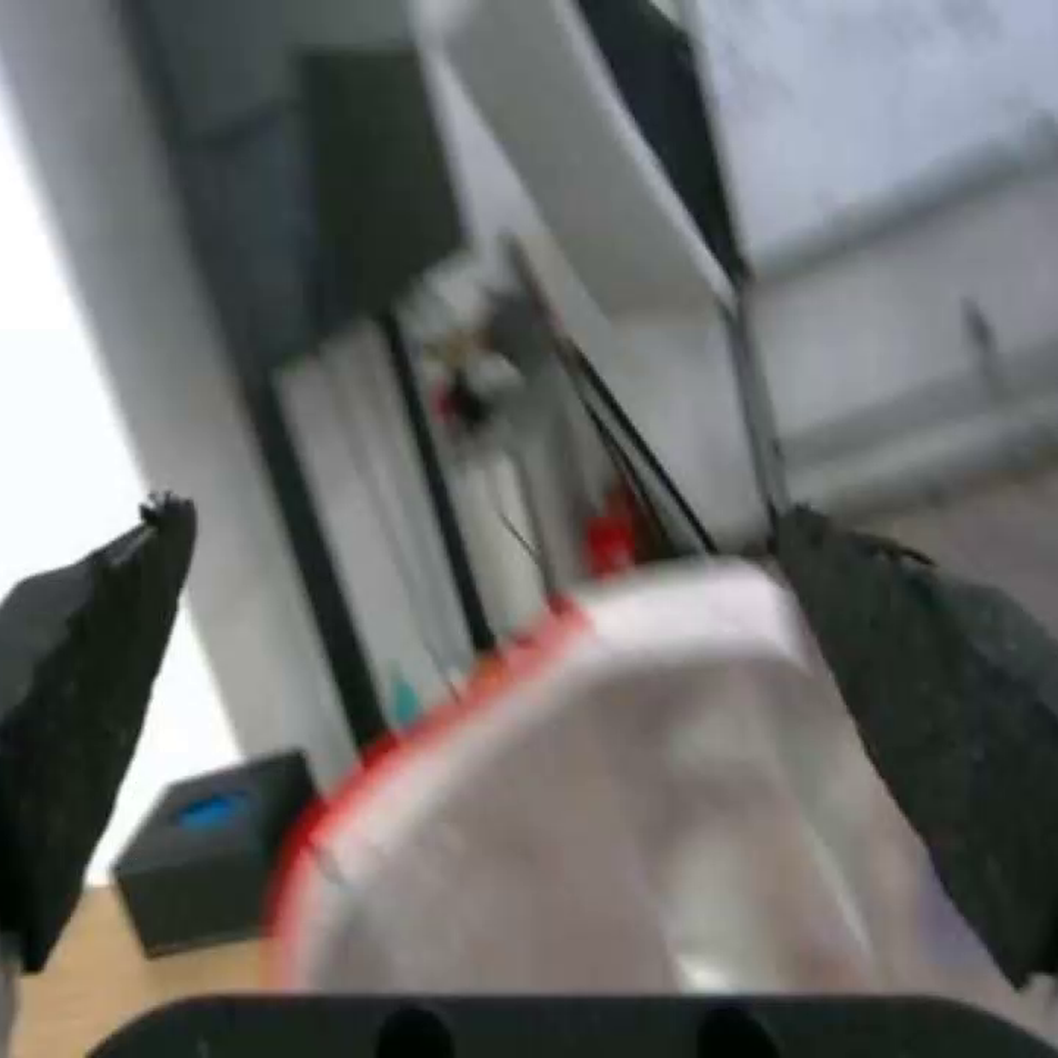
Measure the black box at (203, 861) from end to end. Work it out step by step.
Real size: about 19.2 cm
Edges: (117, 887), (284, 838)
Size in pixels = sqrt((284 - 117)^2 + (887 - 838)^2) = 174 px
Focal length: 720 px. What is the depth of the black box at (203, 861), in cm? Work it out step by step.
Distance = focal length * real size / size in pixels = 720 * 19.2 / 174 = 79.4 cm
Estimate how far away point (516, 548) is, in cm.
192.6
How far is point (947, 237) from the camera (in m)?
2.50
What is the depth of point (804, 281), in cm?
265.0
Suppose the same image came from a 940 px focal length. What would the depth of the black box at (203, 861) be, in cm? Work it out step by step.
Distance = focal length * real size / size in pixels = 940 * 19.2 / 174 = 103.7 cm
